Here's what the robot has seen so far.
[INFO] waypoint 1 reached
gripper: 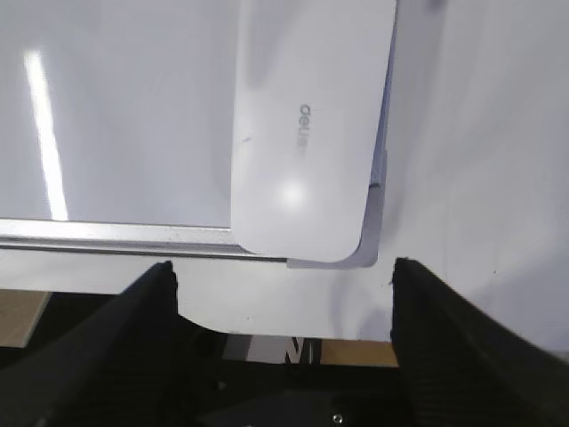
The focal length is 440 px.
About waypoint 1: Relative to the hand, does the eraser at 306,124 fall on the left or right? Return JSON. {"estimate": "right"}
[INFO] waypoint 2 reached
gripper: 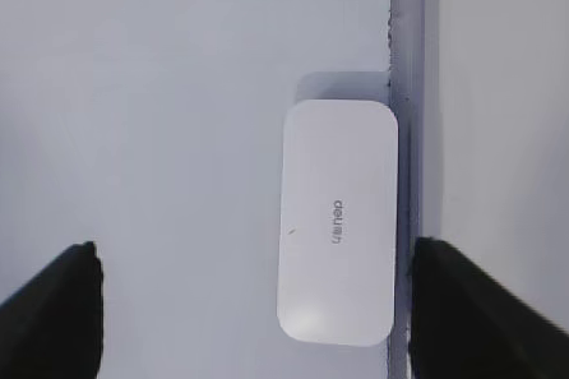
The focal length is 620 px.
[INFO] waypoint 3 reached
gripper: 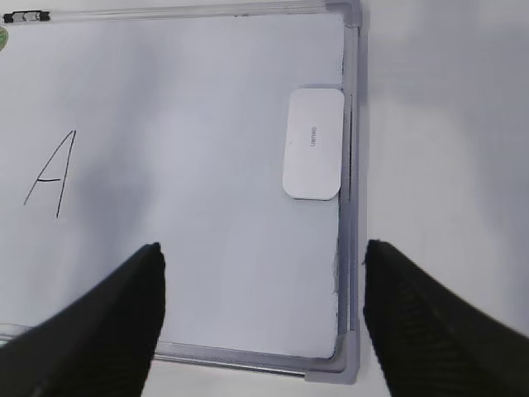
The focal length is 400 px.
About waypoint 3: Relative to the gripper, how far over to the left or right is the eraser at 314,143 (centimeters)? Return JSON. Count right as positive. {"right_cm": 6.2}
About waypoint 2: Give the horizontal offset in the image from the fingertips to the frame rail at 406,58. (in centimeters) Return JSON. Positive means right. {"right_cm": 9.3}
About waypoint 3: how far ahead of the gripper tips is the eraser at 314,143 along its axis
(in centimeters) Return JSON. {"estimate_cm": 31.6}
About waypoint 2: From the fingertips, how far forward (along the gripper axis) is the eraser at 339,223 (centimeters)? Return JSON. {"estimate_cm": 18.3}
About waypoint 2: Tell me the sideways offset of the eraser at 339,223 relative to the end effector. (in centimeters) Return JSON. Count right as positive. {"right_cm": 4.9}
